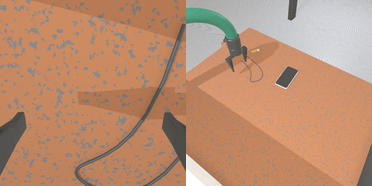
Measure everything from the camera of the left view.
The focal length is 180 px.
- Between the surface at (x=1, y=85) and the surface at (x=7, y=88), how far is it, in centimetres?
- 0.6 centimetres
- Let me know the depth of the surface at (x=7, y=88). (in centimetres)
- 16.4 centimetres
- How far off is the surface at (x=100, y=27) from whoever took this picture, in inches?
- 5.6 inches
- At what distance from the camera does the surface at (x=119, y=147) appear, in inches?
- 7.5 inches
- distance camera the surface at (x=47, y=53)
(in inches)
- 5.9 inches
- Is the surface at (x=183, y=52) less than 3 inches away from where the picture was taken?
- no
